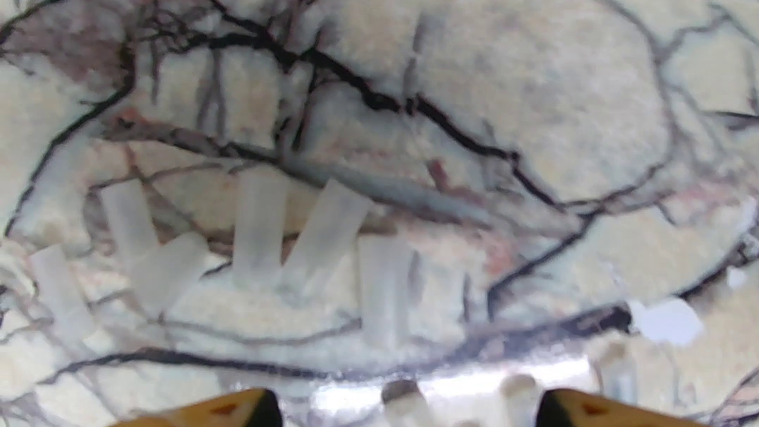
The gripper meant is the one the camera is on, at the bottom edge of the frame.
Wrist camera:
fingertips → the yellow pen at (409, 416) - 8 cm.
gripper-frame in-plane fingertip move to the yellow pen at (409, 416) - Right by 1 cm / down by 7 cm.
